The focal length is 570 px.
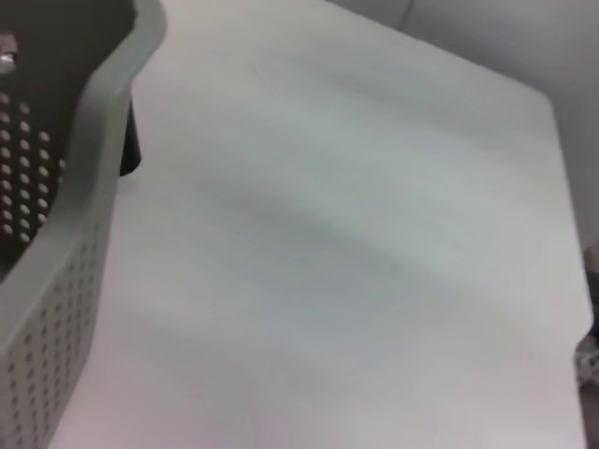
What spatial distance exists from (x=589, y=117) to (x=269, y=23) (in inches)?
18.04

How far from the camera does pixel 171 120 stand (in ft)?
1.486

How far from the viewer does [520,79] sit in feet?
2.487

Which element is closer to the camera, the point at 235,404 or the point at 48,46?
the point at 48,46

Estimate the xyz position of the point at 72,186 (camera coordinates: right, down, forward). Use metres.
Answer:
(-0.062, -0.012, 0.161)

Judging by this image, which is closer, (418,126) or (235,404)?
(235,404)

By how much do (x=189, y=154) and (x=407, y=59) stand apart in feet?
1.109

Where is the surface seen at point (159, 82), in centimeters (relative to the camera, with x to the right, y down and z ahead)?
(-11.2, -12.3, 48.2)

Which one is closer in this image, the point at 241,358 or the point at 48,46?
the point at 48,46

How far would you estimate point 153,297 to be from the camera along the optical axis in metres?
0.334

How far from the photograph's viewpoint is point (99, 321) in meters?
0.313

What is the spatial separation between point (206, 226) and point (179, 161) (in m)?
0.066

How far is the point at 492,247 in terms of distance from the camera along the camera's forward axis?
0.466 meters

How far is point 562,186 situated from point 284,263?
1.094ft

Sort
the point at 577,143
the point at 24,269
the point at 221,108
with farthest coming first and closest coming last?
1. the point at 577,143
2. the point at 221,108
3. the point at 24,269

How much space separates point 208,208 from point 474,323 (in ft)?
0.664

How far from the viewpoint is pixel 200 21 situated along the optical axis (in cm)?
57.3

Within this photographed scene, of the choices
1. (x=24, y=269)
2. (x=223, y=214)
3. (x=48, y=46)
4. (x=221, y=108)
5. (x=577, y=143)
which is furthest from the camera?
(x=577, y=143)

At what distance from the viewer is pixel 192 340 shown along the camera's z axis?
32.2 cm

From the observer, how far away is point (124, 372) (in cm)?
29.7

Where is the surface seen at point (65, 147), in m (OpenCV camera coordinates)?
(-0.099, -0.035, 0.251)

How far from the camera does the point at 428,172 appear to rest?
0.512 metres

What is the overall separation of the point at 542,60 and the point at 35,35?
26.72 inches
